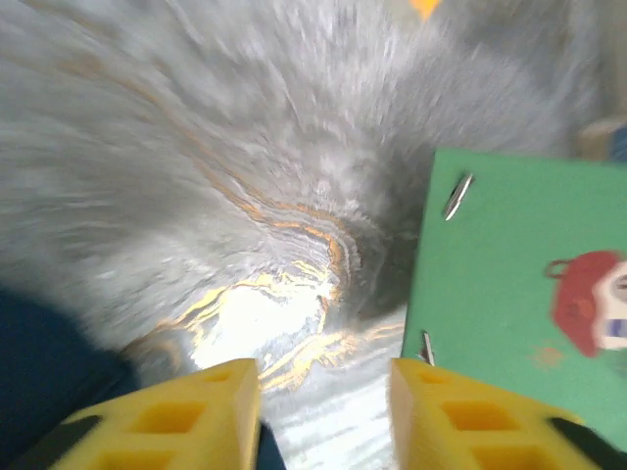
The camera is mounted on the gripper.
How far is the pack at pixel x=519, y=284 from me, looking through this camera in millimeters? 129 mm
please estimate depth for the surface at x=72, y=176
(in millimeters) 109 mm
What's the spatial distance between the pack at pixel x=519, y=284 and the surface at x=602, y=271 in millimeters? 24 mm
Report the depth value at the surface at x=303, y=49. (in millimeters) 131 mm
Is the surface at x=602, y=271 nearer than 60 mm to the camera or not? no
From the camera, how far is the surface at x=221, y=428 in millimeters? 65 mm
